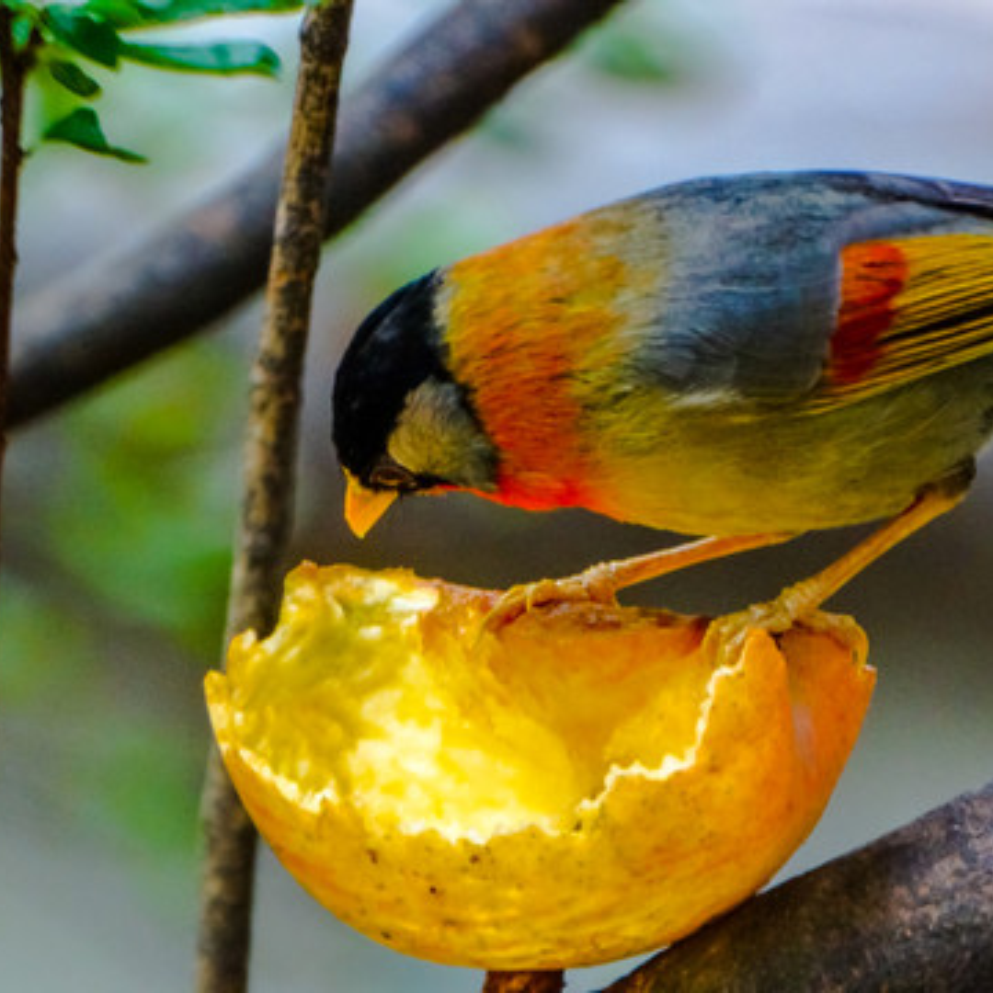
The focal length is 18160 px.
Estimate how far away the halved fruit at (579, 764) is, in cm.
217.4
